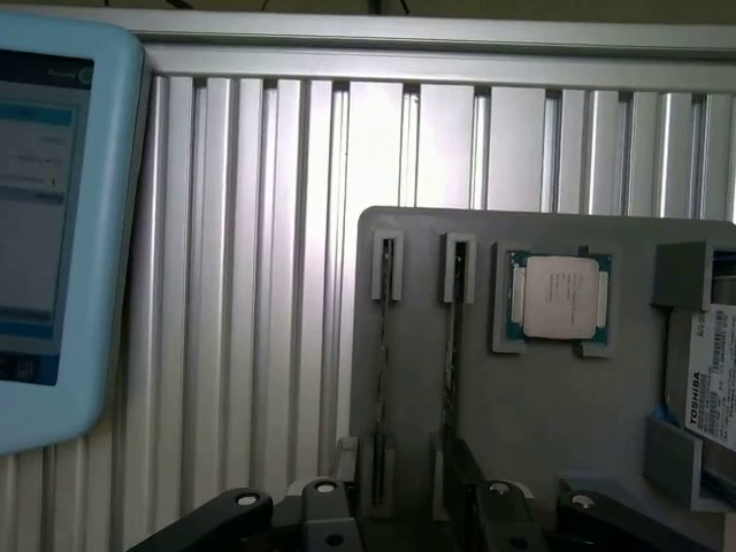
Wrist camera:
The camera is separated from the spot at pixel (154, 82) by 0.25 metres.
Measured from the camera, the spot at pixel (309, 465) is 0.26 metres away.
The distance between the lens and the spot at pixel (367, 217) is 0.25 metres.
